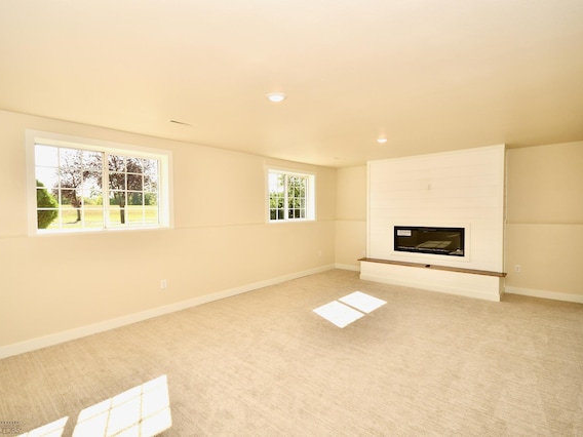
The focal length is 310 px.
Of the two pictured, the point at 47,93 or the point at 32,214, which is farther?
the point at 32,214

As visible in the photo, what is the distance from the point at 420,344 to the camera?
3.19 metres

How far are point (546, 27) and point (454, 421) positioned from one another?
7.91 ft

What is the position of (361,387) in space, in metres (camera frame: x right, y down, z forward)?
(0.55, 1.33, 2.42)

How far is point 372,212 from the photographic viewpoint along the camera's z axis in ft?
20.7

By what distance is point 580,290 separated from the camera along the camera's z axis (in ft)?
15.1

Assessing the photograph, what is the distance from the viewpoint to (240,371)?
265cm

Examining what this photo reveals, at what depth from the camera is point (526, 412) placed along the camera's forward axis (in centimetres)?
211

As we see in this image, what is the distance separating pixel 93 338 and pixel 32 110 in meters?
2.44

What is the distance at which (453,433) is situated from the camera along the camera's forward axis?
6.30ft

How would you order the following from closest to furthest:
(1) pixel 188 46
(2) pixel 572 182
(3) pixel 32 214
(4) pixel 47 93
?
(1) pixel 188 46
(4) pixel 47 93
(3) pixel 32 214
(2) pixel 572 182

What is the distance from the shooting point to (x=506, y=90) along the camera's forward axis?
2543mm

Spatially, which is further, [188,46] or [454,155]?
[454,155]

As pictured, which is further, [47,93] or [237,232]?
[237,232]

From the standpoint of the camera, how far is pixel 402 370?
2.66 metres

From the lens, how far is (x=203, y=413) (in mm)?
2104

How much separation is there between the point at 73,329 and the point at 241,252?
2.51 metres

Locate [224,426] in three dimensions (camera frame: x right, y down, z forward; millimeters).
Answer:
(-437, 1350, 1983)

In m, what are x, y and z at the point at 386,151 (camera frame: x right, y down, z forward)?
(1.61, -1.14, 5.20)

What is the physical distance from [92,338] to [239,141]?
9.82 feet

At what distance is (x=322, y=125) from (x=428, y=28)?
1.92m

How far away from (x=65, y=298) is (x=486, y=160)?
6.07 m

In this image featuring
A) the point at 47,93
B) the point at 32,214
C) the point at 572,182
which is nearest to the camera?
the point at 47,93
